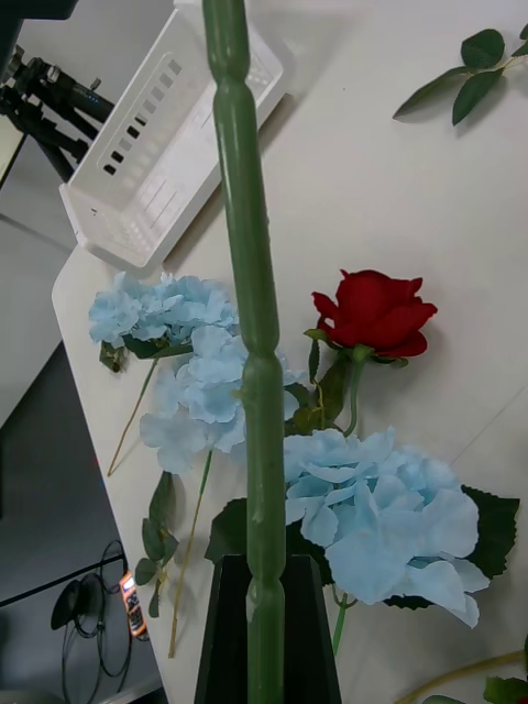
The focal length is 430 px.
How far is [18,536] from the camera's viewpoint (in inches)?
94.20

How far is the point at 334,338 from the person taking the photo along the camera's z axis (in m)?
0.328

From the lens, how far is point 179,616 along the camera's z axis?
0.420m

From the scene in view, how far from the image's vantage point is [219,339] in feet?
1.298

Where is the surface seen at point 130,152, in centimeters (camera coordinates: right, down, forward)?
(-22.6, -35.6, 75.9)

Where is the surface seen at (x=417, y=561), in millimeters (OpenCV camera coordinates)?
(91, 119, 245)

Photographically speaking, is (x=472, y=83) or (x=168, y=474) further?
(x=168, y=474)

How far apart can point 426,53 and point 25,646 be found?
253.8cm

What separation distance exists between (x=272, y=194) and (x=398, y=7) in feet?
0.839

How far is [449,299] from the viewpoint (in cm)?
34.2

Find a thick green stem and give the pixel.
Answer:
(251, 331)

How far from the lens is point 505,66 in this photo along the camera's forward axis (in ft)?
1.200

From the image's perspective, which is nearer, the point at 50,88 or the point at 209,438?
the point at 209,438

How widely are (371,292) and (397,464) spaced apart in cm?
12.0

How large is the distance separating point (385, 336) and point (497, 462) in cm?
11.2

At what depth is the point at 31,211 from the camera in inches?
81.33

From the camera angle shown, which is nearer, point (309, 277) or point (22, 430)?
point (309, 277)

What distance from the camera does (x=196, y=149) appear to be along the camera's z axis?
71.2 centimetres
